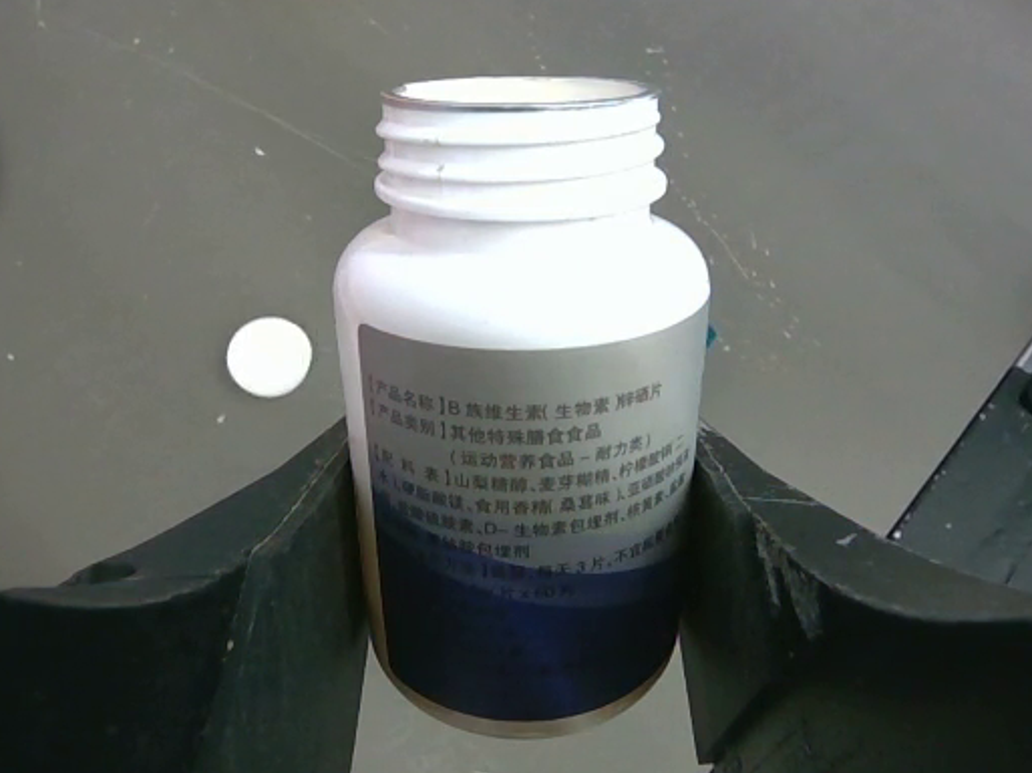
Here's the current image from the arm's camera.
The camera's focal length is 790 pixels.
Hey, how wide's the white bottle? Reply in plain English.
The physical width of the white bottle comes out to 4.5 centimetres.

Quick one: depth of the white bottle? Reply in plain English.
The range from the camera to the white bottle is 8.6 centimetres.

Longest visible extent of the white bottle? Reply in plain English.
Based on the photo, the length of the white bottle is estimated at 8.9 centimetres.

